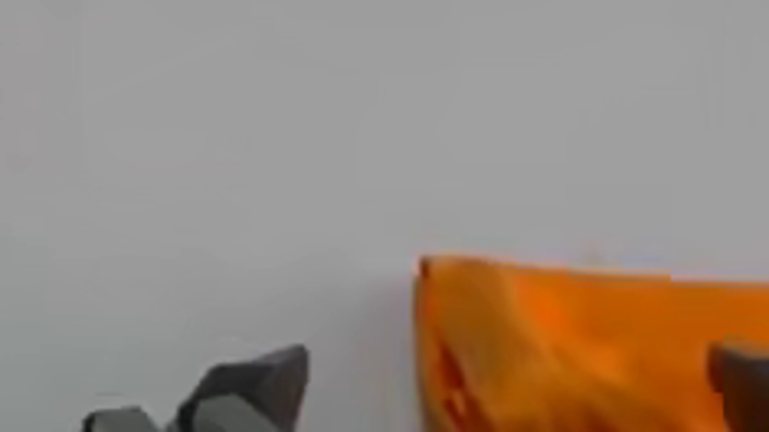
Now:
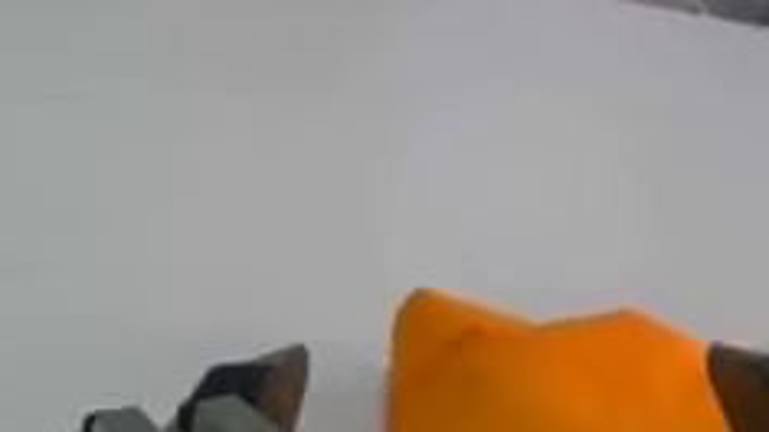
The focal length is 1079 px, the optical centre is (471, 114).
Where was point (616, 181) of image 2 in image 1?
out of view
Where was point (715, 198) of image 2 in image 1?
out of view
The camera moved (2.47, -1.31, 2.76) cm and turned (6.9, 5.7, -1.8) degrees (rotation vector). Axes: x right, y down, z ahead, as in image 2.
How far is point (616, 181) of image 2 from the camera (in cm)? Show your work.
Same point in image 1: out of view, so can't triangulate
Estimated depth ≈ 46.2 cm
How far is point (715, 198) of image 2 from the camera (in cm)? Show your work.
Same point in image 1: out of view, so can't triangulate
Estimated depth ≈ 47.1 cm
